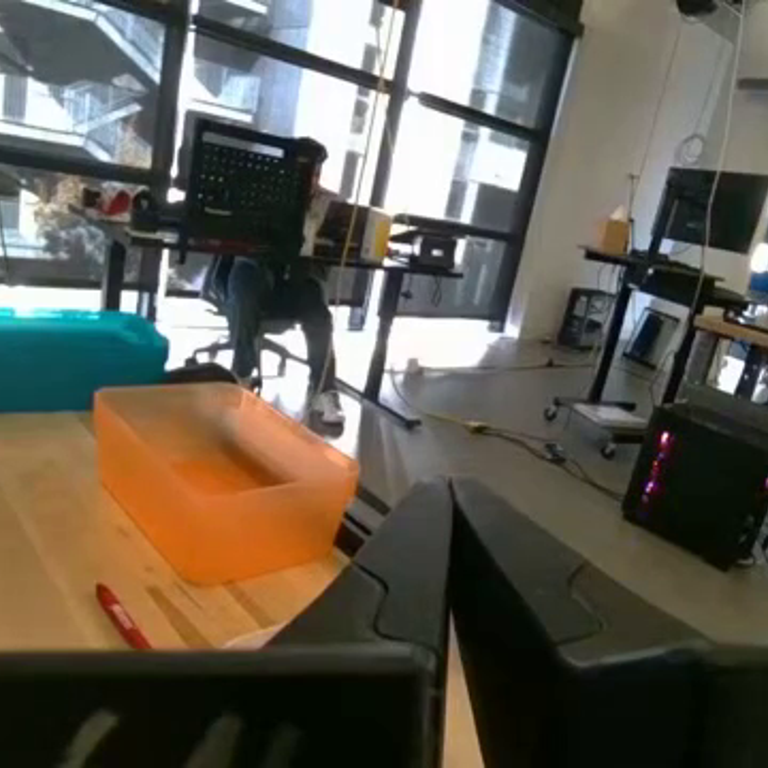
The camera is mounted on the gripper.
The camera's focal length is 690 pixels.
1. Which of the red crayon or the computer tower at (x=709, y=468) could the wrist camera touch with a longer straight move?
the computer tower
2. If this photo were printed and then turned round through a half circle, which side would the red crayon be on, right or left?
right
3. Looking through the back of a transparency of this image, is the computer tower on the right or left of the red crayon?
left
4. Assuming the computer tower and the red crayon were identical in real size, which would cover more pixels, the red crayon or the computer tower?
the red crayon
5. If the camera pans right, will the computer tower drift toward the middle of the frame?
yes
